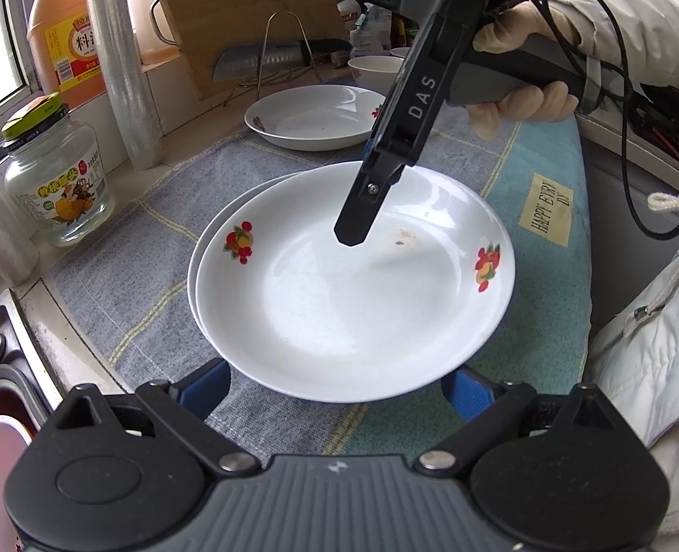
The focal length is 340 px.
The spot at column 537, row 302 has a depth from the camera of 0.22 m.
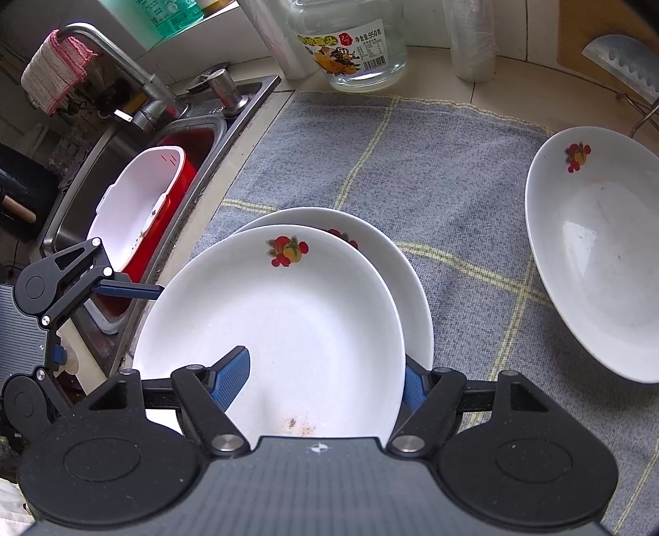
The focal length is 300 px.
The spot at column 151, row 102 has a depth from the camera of 0.39 m.
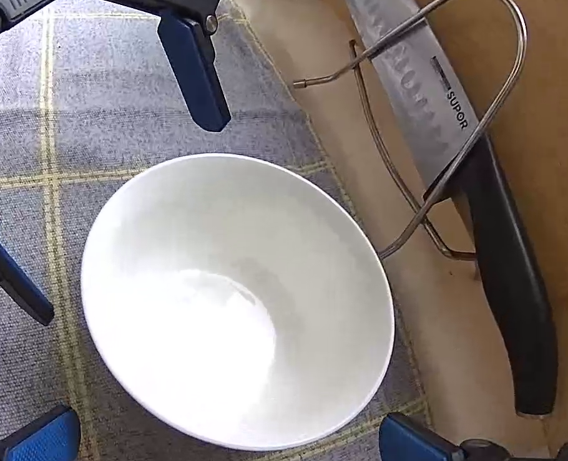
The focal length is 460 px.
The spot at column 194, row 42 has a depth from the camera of 0.17 m.
